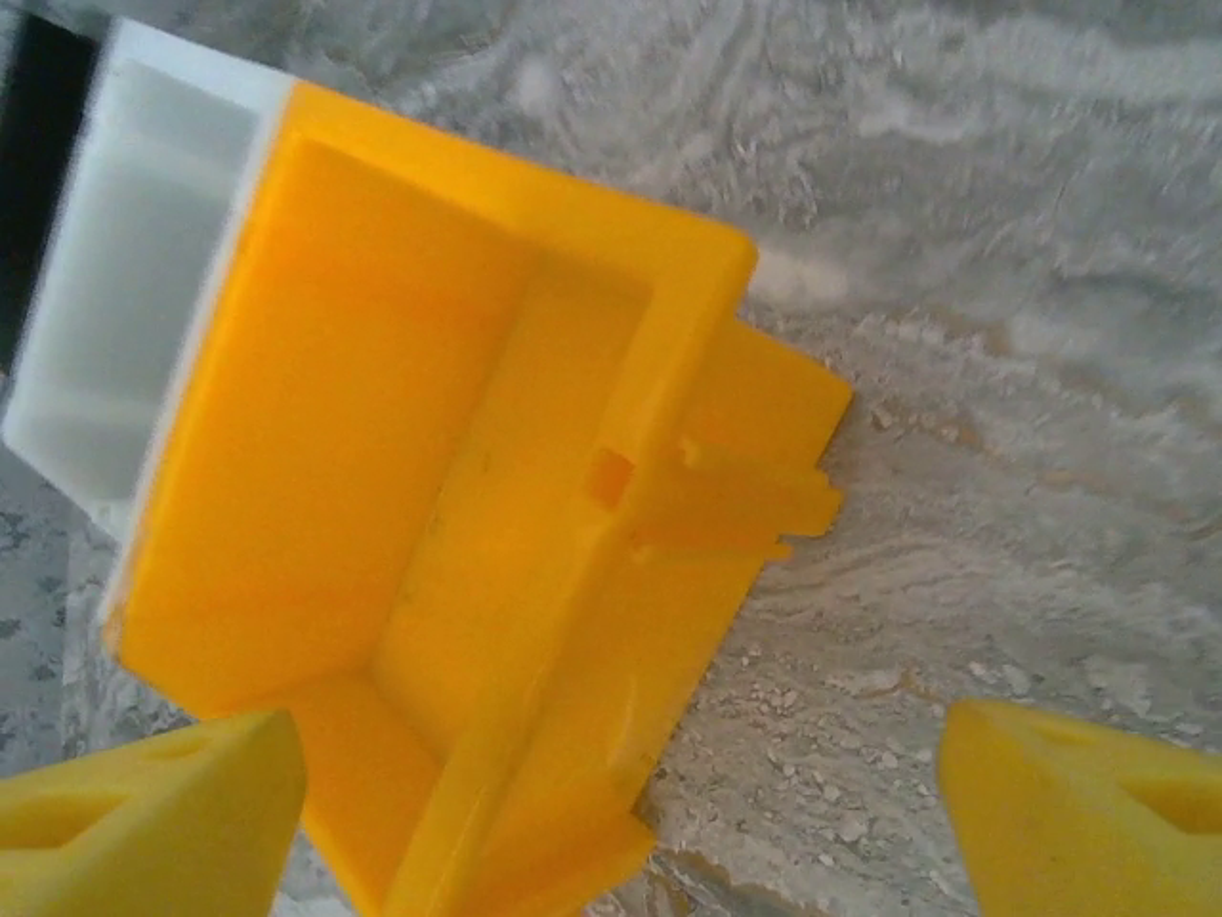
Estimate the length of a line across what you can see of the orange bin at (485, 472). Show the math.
True size ~ 13.1 cm
Edge pixels: (170, 436), (722, 632)
Size in pixels = sqrt((722 - 170)**2 + (632 - 436)**2) = 586 px
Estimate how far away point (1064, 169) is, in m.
0.14
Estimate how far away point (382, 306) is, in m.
0.18
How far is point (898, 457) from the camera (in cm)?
15.0
